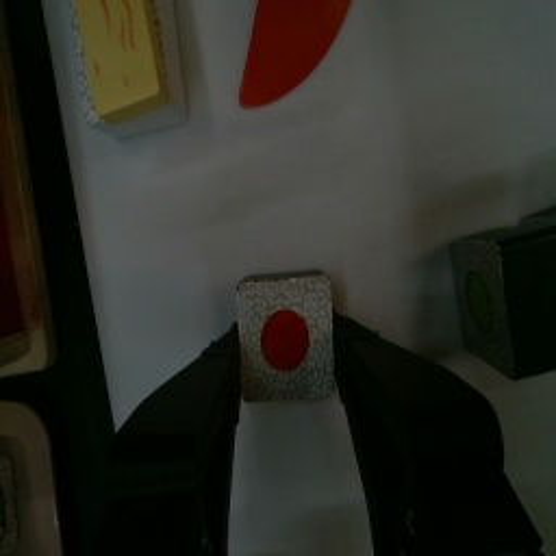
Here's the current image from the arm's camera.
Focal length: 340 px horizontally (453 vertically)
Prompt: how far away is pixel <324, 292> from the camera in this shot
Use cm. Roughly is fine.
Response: 13 cm

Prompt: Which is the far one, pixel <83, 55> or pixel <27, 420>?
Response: Pixel <27, 420>

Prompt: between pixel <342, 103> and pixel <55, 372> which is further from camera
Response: Pixel <55, 372>

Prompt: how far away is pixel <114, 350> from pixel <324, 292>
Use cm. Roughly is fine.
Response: 11 cm

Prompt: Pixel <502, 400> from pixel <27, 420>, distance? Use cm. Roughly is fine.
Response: 23 cm

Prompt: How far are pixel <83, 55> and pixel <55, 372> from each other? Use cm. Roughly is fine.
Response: 11 cm

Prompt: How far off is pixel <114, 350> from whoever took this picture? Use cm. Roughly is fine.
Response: 17 cm

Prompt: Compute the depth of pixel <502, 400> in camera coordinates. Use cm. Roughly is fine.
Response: 15 cm

